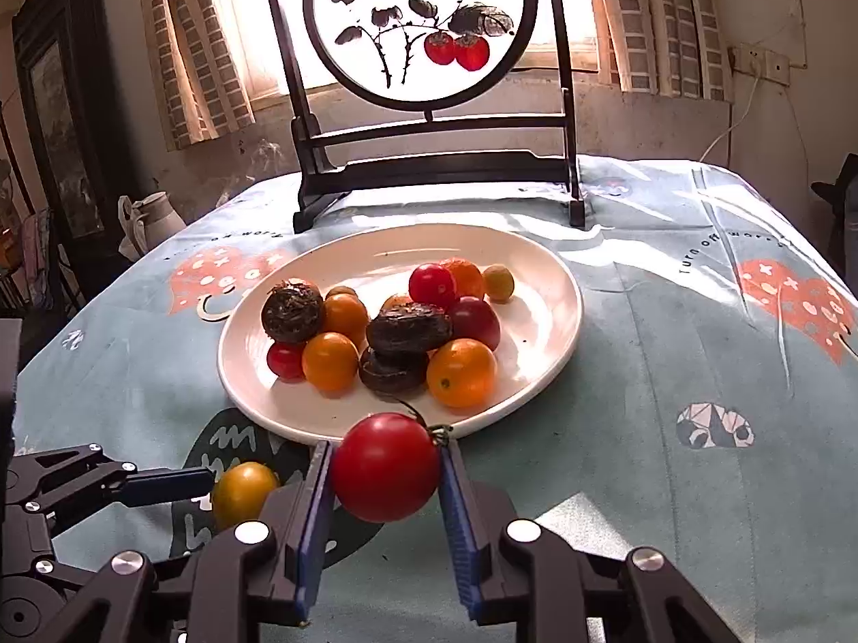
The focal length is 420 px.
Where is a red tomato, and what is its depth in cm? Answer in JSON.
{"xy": [386, 466], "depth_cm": 10.7}
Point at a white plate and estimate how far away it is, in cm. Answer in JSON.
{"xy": [557, 283], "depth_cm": 28.2}
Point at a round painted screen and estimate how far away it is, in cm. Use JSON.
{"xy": [417, 5], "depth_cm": 36.1}
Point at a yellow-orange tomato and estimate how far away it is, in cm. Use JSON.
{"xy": [245, 492], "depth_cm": 18.6}
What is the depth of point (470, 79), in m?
0.398
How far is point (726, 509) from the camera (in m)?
0.140
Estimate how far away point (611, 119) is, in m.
0.844
